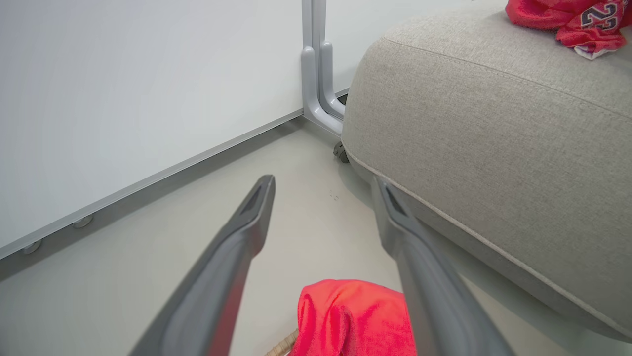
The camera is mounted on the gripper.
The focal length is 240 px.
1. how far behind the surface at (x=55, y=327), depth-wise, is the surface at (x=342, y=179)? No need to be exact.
25 centimetres.
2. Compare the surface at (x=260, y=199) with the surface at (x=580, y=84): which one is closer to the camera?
The surface at (x=260, y=199).
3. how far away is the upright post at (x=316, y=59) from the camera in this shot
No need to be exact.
63 centimetres.
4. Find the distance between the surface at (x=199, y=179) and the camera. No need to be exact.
59 centimetres.
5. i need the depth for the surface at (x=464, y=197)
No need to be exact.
34 centimetres.
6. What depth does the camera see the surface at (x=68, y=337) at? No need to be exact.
34 centimetres.
